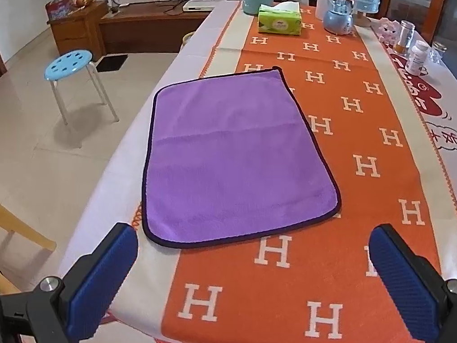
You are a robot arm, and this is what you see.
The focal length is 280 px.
the purple towel breadth = 29 cm
lens-to-long counter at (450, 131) distance = 53 cm
depth order the orange runner vs the green tissue box - farther = The green tissue box
